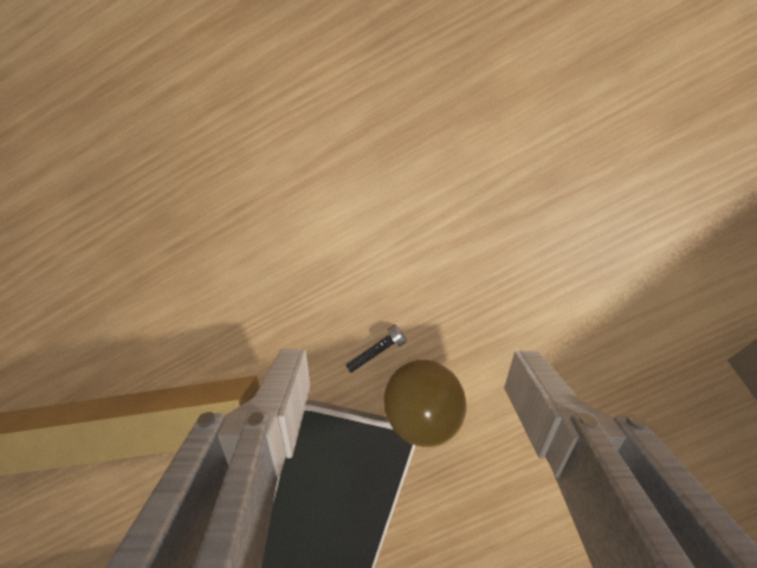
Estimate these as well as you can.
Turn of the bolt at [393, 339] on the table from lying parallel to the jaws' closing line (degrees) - 36 deg
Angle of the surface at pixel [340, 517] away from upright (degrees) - 90 deg
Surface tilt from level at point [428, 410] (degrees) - 24 deg
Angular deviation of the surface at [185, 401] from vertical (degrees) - 1 deg
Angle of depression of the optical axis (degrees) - 78 deg
